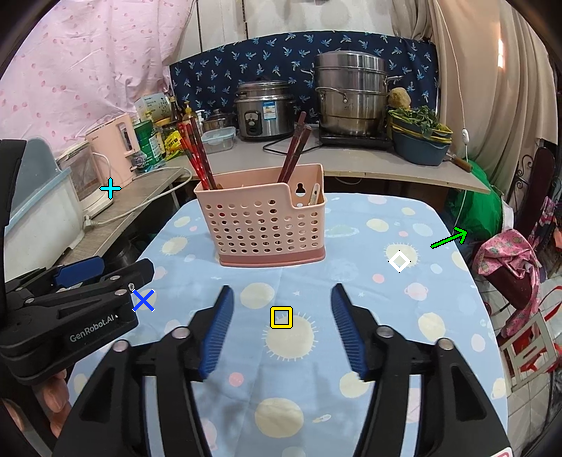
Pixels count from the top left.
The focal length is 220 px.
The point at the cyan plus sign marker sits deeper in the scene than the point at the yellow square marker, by 0.283 meters.
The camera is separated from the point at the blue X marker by 0.321 meters.
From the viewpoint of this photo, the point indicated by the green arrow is 0.701 meters away.
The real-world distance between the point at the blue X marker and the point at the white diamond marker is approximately 0.457 meters.
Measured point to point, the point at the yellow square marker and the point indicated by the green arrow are 0.907 meters apart.
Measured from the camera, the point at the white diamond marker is 0.337 meters away.
